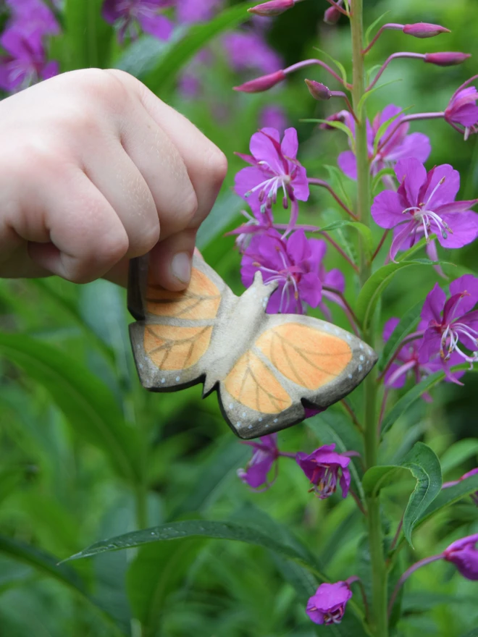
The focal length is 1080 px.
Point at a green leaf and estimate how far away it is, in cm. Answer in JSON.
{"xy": [193, 530], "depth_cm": 42.8}
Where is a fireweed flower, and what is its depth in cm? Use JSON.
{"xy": [385, 144], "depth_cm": 44.6}
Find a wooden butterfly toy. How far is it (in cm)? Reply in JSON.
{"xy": [241, 350], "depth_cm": 39.8}
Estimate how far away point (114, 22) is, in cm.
58.7
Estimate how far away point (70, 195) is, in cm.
36.6
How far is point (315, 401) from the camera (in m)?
0.382
